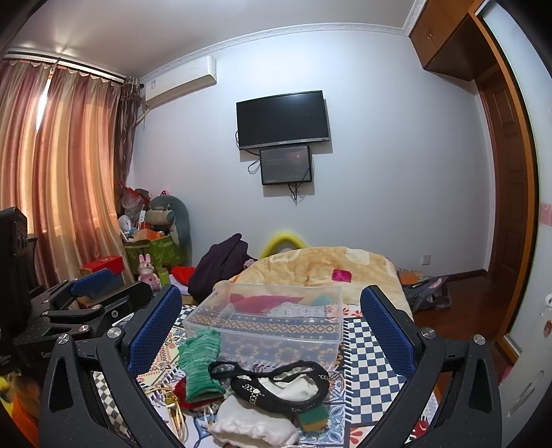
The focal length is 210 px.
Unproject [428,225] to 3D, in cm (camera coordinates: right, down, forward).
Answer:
(137.6, -3.0, 148.2)

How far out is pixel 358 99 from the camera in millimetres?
1424

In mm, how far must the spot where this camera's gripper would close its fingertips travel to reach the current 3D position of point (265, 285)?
323

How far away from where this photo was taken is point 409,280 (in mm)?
1327

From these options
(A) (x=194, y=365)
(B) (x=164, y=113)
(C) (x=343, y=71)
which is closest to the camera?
(A) (x=194, y=365)

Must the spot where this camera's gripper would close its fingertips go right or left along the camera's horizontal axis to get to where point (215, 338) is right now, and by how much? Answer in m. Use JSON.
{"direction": "left", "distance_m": 0.081}

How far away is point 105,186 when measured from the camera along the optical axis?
1540 millimetres

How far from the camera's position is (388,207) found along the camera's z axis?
1547 mm

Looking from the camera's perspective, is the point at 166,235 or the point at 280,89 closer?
the point at 280,89

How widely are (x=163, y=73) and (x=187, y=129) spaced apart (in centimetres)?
88.5

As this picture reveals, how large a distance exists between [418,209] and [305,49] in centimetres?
173.3

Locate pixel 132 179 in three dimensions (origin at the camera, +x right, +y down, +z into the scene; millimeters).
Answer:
(-1564, -558, 2030)

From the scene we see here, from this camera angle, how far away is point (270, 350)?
0.284 m

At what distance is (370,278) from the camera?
2.679 ft

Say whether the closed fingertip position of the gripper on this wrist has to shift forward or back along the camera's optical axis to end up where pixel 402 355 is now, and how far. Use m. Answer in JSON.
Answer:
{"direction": "back", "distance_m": 0.066}

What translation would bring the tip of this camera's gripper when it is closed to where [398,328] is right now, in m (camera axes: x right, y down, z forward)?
(0.054, 0.006, -0.057)

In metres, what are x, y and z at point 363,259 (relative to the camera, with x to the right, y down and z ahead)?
(0.430, 0.143, 0.914)

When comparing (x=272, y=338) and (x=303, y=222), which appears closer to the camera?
(x=272, y=338)

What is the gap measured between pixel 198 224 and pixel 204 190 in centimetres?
33.0

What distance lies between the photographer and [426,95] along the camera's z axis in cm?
123.9

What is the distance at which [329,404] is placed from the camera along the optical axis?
20.8cm

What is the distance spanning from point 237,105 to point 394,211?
159.1 cm

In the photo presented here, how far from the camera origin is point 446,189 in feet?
4.517

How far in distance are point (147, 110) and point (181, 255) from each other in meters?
1.697

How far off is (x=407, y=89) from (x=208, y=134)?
1877 mm

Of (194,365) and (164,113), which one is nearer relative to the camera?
(194,365)

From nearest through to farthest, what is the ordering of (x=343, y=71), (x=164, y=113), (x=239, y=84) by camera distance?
(x=343, y=71), (x=239, y=84), (x=164, y=113)
